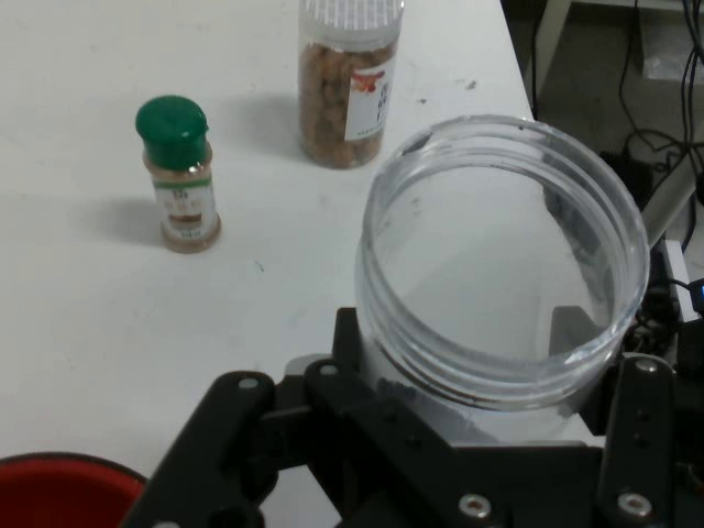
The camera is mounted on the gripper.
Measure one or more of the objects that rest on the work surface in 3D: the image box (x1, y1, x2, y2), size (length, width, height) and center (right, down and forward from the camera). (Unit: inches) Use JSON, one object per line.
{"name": "green-capped spice bottle", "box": [135, 96, 221, 253], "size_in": [1.4, 1.3, 4.0], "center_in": [-3.9, -1.8, 15.5]}

